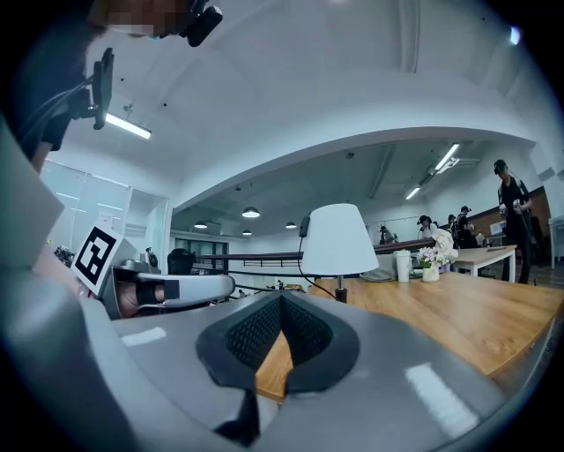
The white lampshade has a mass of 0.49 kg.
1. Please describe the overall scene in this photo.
A wide fisheye view shows a large, bright indoor room with white walls and lights on the ceiling, seen from just behind a gripper with dark textured fingers. Furniture and a few household items are in front of the gripper. Several people are in the background, and part of another person is close by at the upper left.
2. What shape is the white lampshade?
A cone with its top cut off
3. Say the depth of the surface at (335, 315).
65 mm, roughly.
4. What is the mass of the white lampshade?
The white lampshade has a mass of 0.49 kg.
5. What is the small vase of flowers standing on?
The vase of flowers is standing on the wooden table.
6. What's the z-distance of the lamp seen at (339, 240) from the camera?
The camera is 291 mm from the lamp seen at (339, 240).
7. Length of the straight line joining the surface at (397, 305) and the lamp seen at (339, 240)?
Roughly 423 mm in a straight line.
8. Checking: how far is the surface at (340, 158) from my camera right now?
I'd say 2407 mm.
